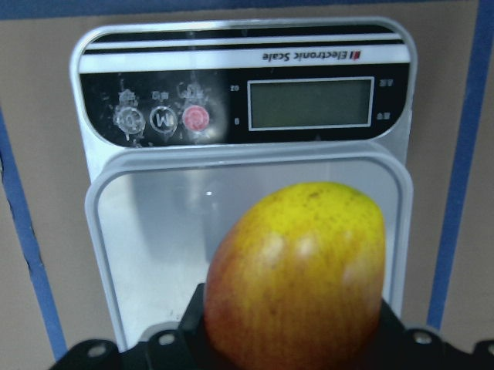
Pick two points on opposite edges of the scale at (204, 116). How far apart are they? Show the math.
Real size ≈ 16.7 cm
Opposite edges: (88, 191), (405, 156)
Size in the image = √((405 − 88)² + (191 − 156)²) = 319 px
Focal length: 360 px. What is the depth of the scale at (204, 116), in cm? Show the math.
Depth = focal length × real size / size in the image = 360 × 16.7 / 319 = 18.8 cm
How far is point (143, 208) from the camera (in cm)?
18.4
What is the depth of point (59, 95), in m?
0.183
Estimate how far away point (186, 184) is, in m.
0.180
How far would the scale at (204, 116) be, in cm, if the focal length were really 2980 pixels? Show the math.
Depth = focal length × real size / size in the image = 2980 × 16.7 / 319 = 156.0 cm
